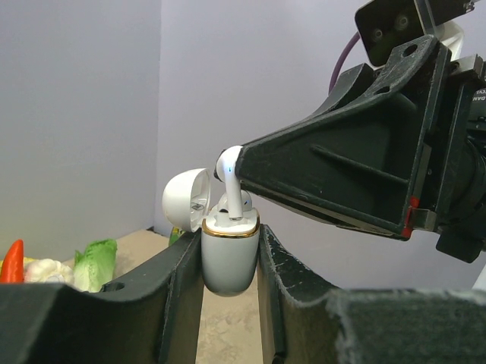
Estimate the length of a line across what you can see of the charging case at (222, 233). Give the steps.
Physical span ≈ 5.1 cm
Edge pixels: (186, 171), (251, 282)
Span in pixels = √((251 - 186)² + (282 - 171)²) = 129 px
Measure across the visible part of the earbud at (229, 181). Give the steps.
Physical span ≈ 2.9 cm
Edge pixels: (229, 149), (230, 218)
Span in pixels = √((230 - 229)² + (218 - 149)²) = 69 px
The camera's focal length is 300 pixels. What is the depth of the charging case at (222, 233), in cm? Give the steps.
Depth = focal length · physical span / span in pixels = 300 · 5.1 / 129 = 11.9 cm
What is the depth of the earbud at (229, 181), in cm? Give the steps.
Depth = focal length · physical span / span in pixels = 300 · 2.9 / 69 = 12.6 cm
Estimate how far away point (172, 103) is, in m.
0.86
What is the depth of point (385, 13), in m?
0.18
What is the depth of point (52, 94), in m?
0.60
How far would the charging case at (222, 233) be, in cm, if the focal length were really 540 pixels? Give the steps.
Depth = focal length · physical span / span in pixels = 540 · 5.1 / 129 = 21.3 cm
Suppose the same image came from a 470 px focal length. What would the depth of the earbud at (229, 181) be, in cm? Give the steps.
Depth = focal length · physical span / span in pixels = 470 · 2.9 / 69 = 19.8 cm
